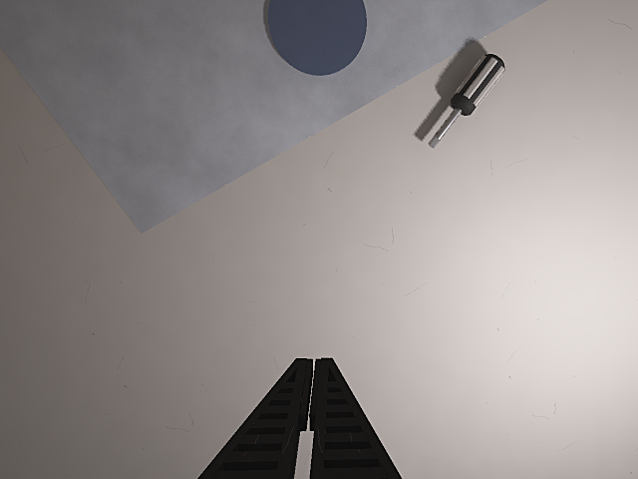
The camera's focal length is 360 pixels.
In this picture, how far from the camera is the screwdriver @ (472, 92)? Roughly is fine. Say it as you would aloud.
Thirty-three centimetres
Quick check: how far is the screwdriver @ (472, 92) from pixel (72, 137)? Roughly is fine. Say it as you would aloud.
Thirty-nine centimetres
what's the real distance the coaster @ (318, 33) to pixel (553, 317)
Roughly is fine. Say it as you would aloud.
Forty-two centimetres
